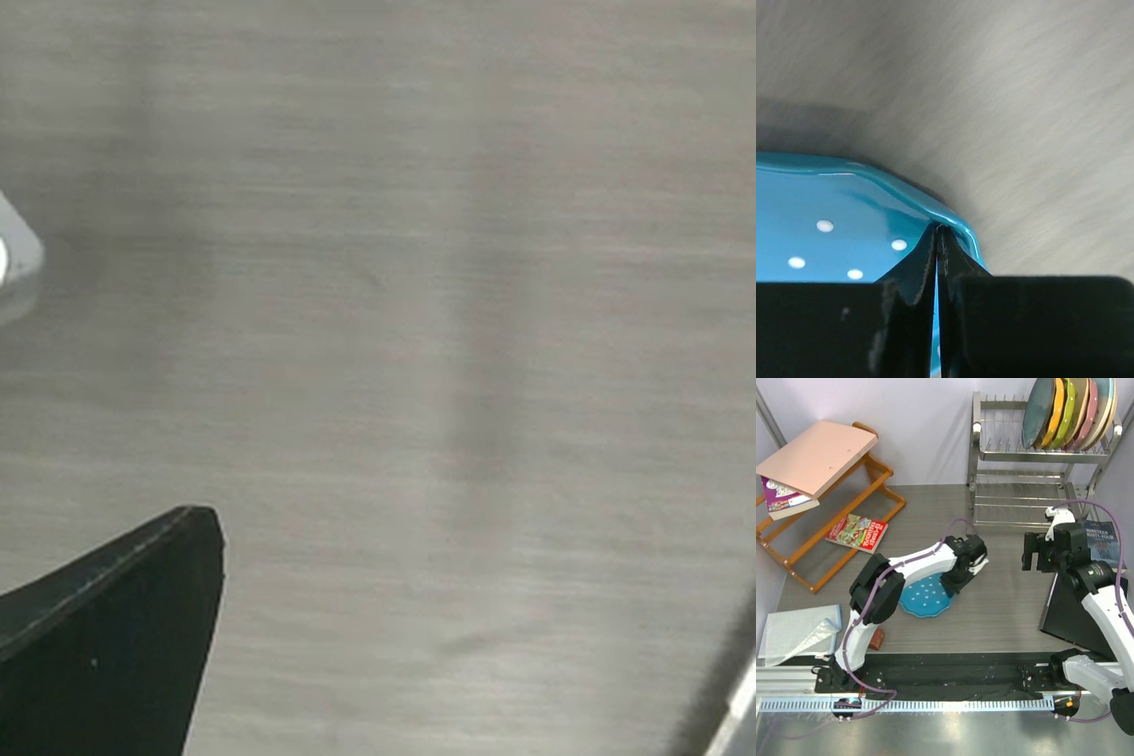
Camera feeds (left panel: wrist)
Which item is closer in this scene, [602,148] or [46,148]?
[602,148]

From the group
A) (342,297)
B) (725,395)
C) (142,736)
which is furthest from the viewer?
(342,297)

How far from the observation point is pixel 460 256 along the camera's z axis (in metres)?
0.356

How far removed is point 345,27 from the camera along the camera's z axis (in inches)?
14.49

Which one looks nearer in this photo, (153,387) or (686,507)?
(686,507)

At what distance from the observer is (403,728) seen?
351 millimetres

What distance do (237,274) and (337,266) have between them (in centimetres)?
3.5

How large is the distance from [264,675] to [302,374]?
105mm

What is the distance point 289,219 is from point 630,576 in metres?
0.171

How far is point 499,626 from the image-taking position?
34.6 centimetres

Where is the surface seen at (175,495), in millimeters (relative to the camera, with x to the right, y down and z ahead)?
(-70, 41, 370)

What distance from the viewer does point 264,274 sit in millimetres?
368

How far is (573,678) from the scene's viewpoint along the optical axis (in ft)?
1.118

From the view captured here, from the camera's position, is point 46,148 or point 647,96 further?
point 46,148

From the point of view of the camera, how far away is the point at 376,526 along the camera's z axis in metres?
0.356

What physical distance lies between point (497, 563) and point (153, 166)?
7.26 inches

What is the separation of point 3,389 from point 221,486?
8.6 cm

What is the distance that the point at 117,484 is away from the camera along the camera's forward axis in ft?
1.227

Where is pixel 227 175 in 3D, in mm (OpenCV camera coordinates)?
(-52, -71, 373)

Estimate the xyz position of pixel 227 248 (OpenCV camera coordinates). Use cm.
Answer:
(-5.2, -4.5, 37.1)

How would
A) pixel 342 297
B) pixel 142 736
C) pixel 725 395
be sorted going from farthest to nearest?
pixel 342 297, pixel 725 395, pixel 142 736

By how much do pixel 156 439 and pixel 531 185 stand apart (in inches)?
6.22

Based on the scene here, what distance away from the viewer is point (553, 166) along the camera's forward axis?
0.351m
